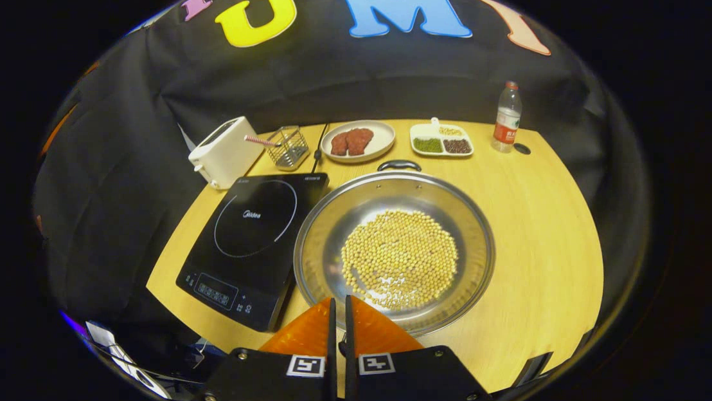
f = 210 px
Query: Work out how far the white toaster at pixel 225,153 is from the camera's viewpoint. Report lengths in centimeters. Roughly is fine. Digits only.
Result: 46
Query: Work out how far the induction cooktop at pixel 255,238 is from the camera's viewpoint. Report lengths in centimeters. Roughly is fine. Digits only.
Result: 32
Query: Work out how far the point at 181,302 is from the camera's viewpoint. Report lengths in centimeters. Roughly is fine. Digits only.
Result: 27
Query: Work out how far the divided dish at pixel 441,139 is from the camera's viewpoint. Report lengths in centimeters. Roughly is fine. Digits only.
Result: 49
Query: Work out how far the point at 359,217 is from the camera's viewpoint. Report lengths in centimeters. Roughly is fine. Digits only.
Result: 33
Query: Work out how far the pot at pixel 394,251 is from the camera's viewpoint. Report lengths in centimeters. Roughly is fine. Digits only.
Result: 29
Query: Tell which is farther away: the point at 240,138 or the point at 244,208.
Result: point at 240,138
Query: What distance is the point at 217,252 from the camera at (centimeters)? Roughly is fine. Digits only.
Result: 30
